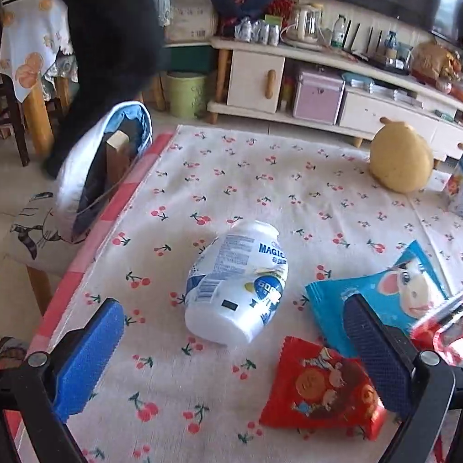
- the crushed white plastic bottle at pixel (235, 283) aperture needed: 5.9 cm
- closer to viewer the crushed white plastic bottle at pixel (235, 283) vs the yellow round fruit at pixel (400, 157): the crushed white plastic bottle
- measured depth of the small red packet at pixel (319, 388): 12.4 cm
